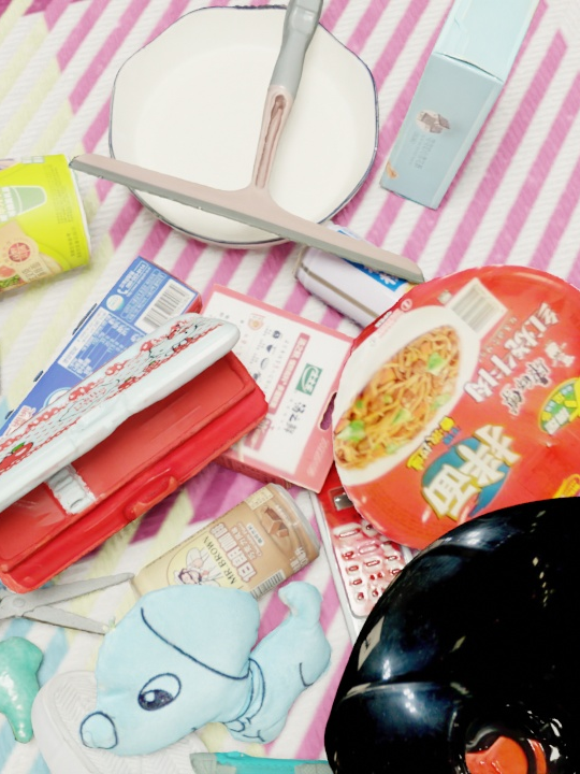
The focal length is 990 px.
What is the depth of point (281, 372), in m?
0.660
